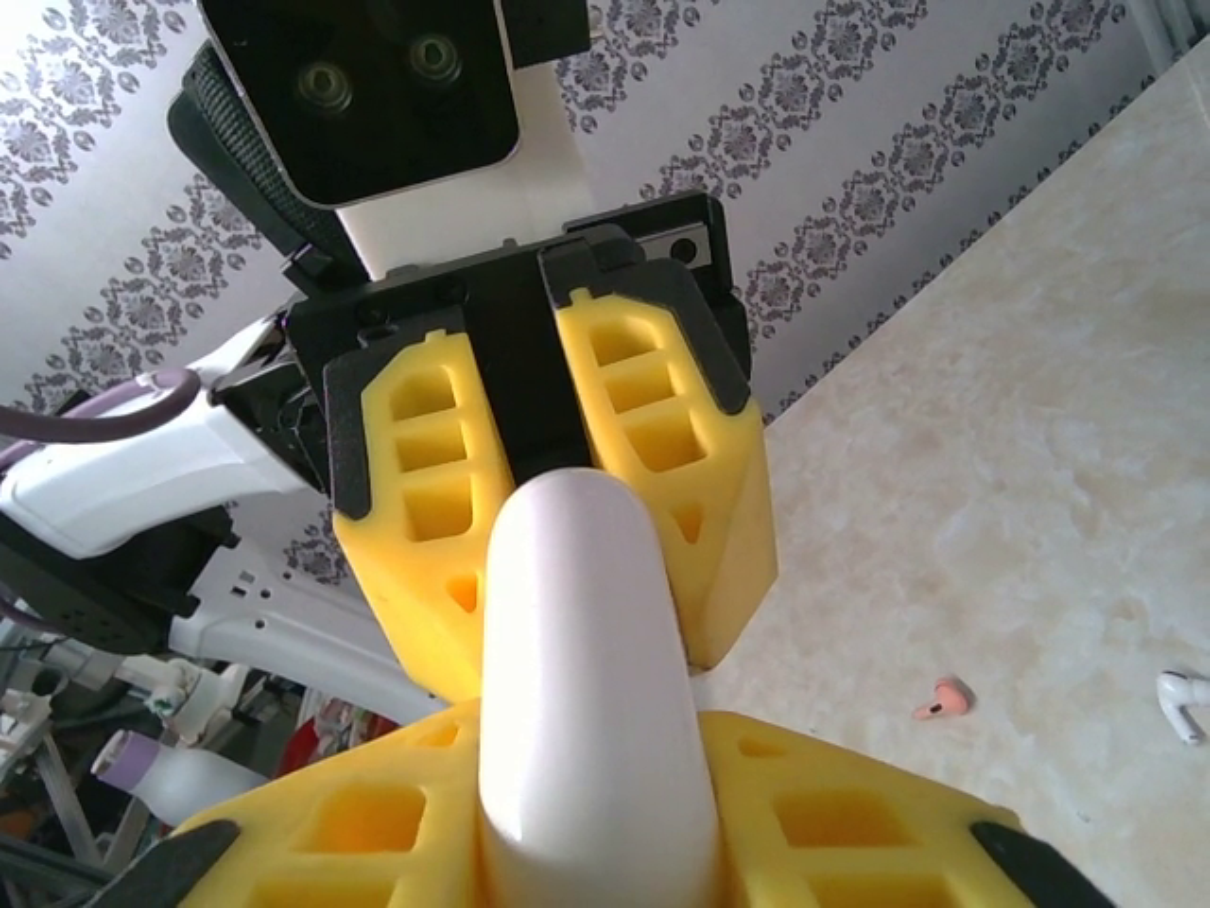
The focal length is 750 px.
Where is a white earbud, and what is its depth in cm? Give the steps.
Pixel: (1178, 691)
Endpoints: (1183, 676), (1183, 740)
Apparent span = 740 − 676 = 64 px
Actual span ≈ 2.9 cm
Depth = focal length × actual span ÷ apparent span = 750 × 2.9 ÷ 64 = 34.0 cm
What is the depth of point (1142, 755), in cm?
34.7
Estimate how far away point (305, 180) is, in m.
0.127
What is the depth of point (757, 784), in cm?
7.0
